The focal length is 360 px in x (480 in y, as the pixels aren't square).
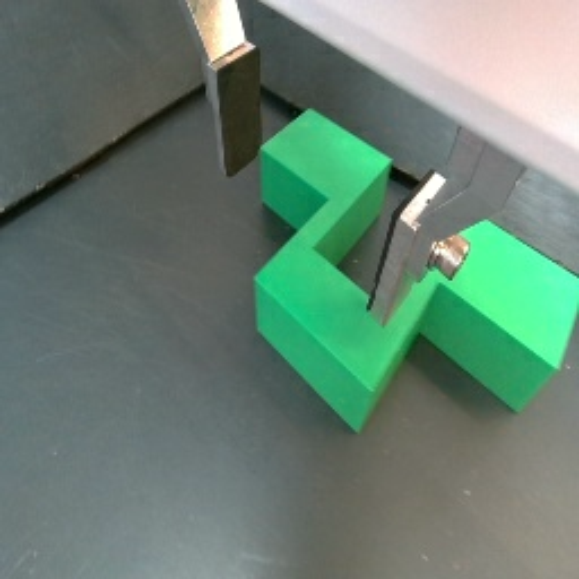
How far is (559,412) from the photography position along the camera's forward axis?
158 millimetres

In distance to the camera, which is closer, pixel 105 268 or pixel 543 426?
pixel 543 426

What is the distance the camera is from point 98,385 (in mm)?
161

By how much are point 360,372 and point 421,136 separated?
0.146m

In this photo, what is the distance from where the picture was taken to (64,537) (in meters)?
0.131

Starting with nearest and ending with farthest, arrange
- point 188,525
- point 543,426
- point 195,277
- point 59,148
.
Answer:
1. point 188,525
2. point 543,426
3. point 195,277
4. point 59,148

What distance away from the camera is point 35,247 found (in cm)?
20.2

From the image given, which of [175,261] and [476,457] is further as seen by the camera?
[175,261]

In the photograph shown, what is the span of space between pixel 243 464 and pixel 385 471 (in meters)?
0.059

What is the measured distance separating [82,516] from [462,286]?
17.0cm

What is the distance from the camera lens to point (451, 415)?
0.516ft

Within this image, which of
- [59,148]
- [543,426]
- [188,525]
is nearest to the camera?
[188,525]

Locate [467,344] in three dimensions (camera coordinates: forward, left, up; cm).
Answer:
(16.0, -8.4, -1.8)

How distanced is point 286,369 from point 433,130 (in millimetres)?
150

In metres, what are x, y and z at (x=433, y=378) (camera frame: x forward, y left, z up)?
(0.166, -0.071, -0.031)

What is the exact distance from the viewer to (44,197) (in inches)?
8.79

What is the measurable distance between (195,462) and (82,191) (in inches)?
6.30

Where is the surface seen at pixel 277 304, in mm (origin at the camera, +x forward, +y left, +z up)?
(150, 2, -4)

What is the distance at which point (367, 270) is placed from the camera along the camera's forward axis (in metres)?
0.198

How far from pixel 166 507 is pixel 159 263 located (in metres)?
0.100

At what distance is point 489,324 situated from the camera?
0.147 metres

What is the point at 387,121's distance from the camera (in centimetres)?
23.5

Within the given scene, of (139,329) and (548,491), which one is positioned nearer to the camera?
(548,491)
